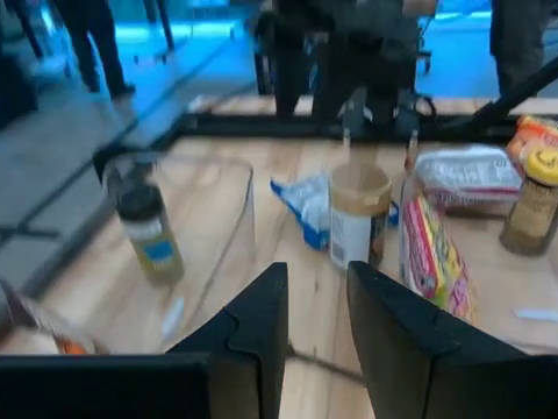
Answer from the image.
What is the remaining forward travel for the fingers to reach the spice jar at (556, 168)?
0.244 m
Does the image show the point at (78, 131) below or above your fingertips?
above
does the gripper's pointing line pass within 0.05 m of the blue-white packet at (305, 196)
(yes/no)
no
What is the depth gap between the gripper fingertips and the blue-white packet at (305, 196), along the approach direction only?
0.344 m
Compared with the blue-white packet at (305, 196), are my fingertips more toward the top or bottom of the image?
bottom
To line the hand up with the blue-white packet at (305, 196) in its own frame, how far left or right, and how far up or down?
right: 0.009 m / down: 0.083 m
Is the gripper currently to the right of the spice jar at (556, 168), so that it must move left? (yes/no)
no
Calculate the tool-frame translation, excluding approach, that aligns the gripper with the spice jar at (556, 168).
right: 0.238 m / down: 0.024 m
